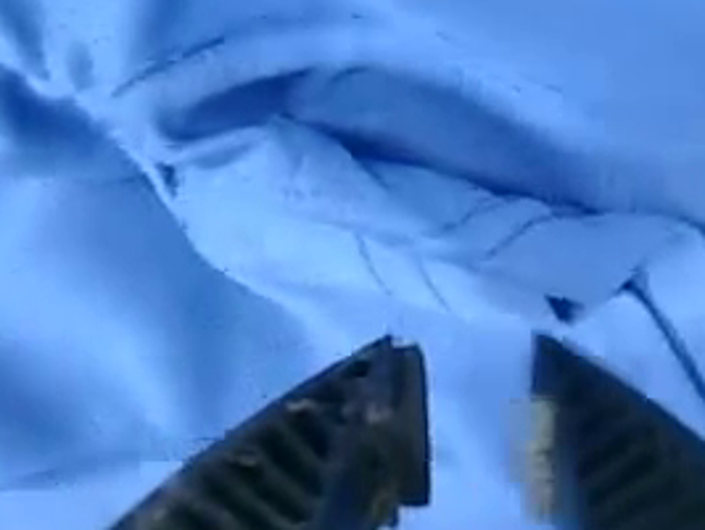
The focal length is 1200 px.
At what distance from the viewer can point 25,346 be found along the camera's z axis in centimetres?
16.1

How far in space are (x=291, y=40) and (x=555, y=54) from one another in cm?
2.8

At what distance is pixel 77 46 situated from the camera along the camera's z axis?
0.431ft

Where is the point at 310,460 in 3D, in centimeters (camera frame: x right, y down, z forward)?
(-0.4, 1.8, 11.2)

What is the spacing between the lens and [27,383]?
16.4cm

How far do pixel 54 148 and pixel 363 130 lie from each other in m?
0.036

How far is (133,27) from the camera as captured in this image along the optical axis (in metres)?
0.131

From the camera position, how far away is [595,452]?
11.3 centimetres

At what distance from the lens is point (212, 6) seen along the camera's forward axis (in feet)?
0.431

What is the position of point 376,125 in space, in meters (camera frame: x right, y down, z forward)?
(0.003, -0.016, 0.135)

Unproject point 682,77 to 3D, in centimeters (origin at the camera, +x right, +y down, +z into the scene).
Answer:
(3.6, -2.1, 12.8)

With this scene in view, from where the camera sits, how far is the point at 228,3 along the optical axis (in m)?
0.131

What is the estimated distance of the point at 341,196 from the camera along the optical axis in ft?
0.434

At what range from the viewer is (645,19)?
126 millimetres
